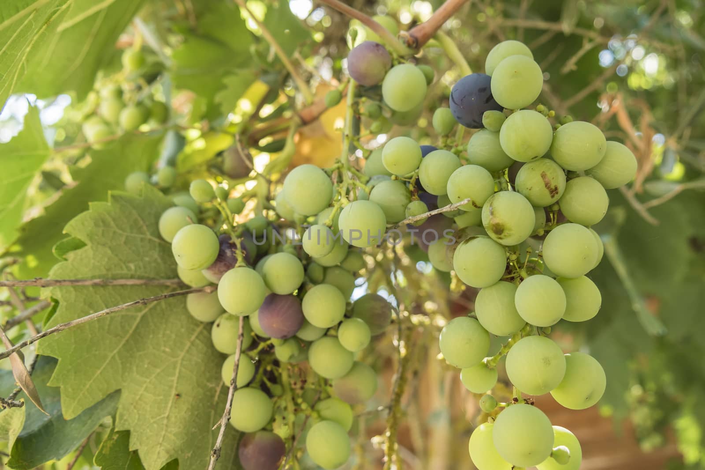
Along the viewing direction, how far away is the purple grape at (x=472, y=100), in mm? Roughly is fine. Return JSON. Answer: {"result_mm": 180}
Quick check: width of the purple grape at (x=472, y=100), in mm? Roughly is fine. Return JSON. Answer: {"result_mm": 15}
